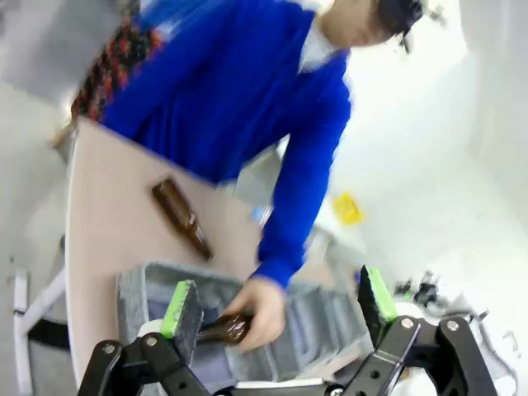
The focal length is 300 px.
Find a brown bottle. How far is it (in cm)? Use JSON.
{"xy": [171, 200], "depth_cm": 59.8}
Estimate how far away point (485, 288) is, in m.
2.74
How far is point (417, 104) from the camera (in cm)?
224.1
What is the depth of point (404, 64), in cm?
186.4
